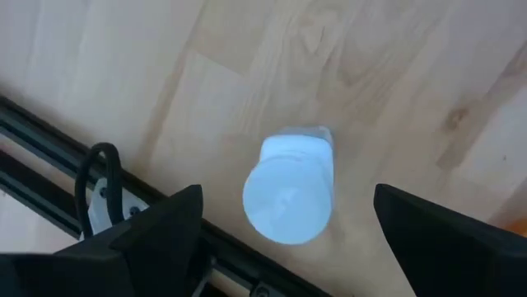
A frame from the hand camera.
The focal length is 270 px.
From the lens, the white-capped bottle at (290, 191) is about 11.0 cm away.
